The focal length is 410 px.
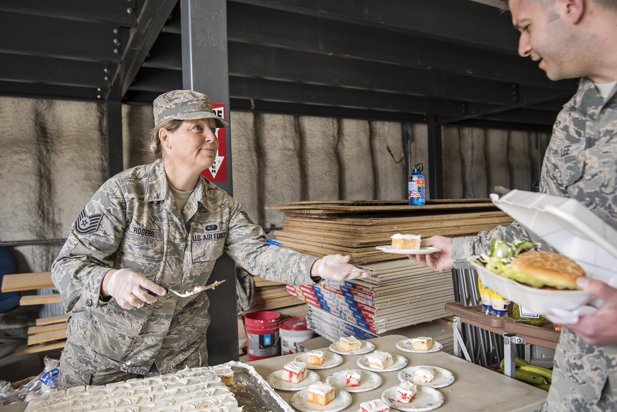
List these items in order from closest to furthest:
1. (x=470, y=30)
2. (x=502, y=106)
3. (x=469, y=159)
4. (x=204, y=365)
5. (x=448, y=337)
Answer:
(x=204, y=365), (x=448, y=337), (x=470, y=30), (x=502, y=106), (x=469, y=159)

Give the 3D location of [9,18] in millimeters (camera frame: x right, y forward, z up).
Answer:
(-2900, 3947, 1817)

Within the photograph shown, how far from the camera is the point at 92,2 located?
3.51 meters

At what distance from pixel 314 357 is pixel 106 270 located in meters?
1.14

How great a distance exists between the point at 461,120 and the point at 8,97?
7952 millimetres

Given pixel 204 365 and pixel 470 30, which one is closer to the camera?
pixel 204 365

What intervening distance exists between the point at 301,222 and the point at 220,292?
5.54 ft

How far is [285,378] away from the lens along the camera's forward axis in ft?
6.48

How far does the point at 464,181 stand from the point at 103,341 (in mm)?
8658

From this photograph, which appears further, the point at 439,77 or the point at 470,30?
the point at 439,77

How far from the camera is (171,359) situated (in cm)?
230

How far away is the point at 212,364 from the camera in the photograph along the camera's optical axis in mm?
2773

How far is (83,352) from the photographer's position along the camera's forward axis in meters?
2.16

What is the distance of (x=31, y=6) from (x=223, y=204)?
2523 millimetres

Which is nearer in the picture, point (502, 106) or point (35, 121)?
point (35, 121)

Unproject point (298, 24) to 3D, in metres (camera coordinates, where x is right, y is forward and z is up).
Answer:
(-0.11, 4.20, 1.87)

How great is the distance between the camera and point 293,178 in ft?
24.0

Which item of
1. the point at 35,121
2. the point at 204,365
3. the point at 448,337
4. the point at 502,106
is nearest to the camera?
the point at 204,365

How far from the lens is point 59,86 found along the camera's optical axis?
19.0 ft

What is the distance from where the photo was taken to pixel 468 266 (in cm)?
188

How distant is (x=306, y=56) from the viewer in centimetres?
518

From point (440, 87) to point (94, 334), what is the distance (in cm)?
564

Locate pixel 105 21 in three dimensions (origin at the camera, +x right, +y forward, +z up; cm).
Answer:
(-181, 362, 164)
